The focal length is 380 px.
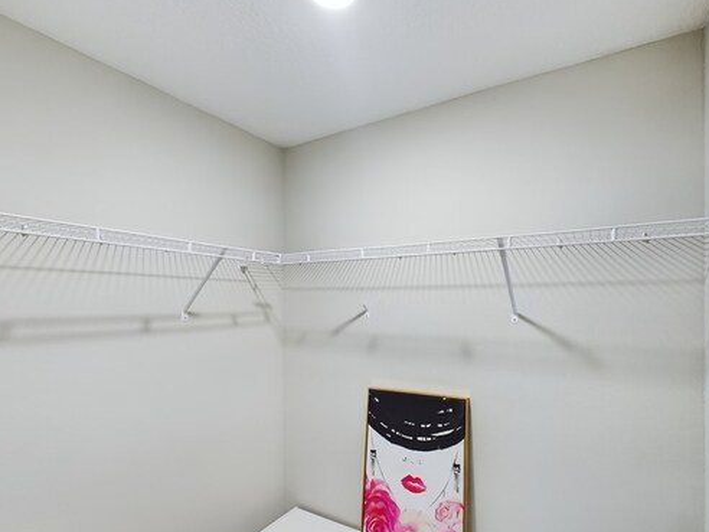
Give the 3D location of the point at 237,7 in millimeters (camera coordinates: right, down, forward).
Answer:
(-392, -872, 1402)

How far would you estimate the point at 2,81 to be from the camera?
1476mm

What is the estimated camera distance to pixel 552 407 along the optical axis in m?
1.52

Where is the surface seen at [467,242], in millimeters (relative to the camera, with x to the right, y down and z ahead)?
(485, -93, 1597)

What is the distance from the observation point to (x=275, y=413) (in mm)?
2356

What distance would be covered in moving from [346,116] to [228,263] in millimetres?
1016

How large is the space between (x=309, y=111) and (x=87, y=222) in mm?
1143

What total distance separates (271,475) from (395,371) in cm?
108

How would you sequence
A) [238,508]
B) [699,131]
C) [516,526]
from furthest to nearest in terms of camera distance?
[238,508], [516,526], [699,131]

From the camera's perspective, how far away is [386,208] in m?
2.08

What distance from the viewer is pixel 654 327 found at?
4.41ft

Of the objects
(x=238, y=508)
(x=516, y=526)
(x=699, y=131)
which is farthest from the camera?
(x=238, y=508)

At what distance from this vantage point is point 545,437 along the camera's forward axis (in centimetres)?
153

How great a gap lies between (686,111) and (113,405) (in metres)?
2.53

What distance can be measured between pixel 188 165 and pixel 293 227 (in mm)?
689

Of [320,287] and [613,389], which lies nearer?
[613,389]

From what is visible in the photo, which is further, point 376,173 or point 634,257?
point 376,173

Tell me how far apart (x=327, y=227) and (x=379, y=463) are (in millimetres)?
1350

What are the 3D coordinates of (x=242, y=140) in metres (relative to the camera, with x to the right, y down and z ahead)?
(-0.63, -0.71, 2.32)

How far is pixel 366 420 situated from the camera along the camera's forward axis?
2.03 metres

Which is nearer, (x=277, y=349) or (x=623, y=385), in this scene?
(x=623, y=385)

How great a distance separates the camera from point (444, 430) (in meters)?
1.76

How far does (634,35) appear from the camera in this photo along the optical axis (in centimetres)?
142
